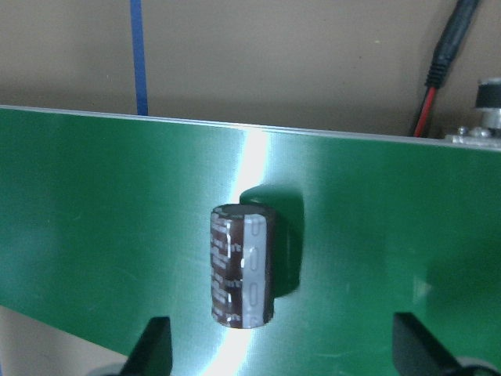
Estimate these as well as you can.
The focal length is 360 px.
The gap from the gripper tips to the capacitor at (240, 227) is around 4.6 centimetres.
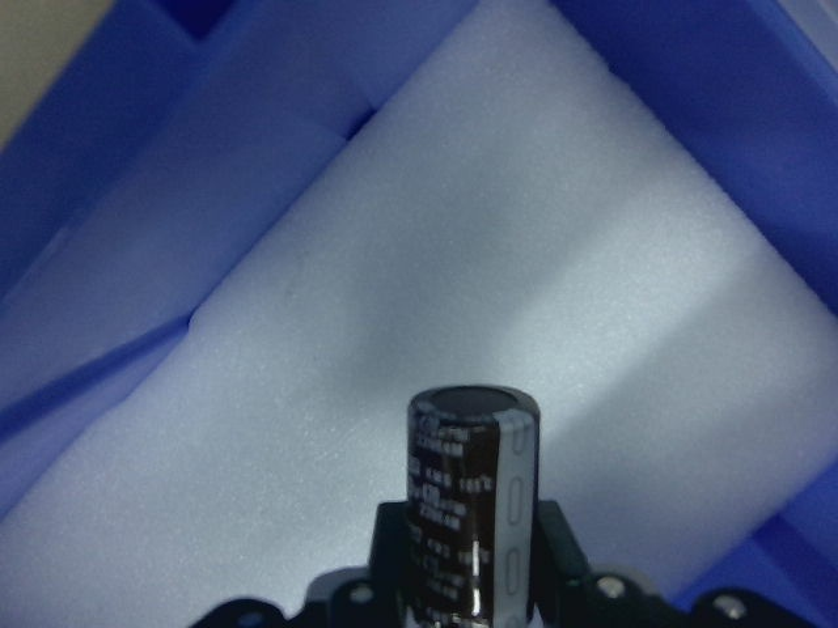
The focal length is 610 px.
The gap from the gripper tips to the capacitor at (473, 435) is around 4.7 centimetres.
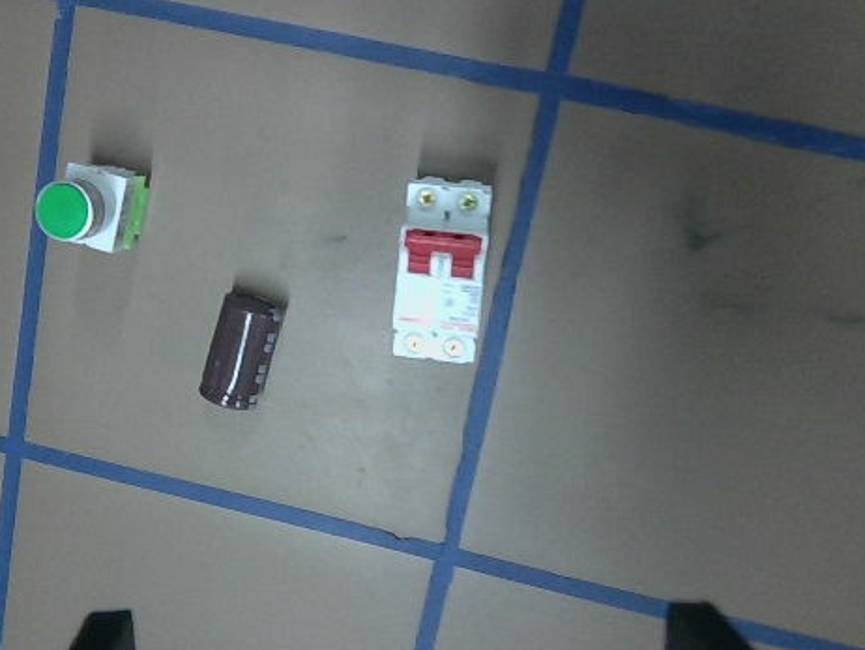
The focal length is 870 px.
The gap from the gripper tips to the white circuit breaker at (446, 231) is around 25.0 centimetres.
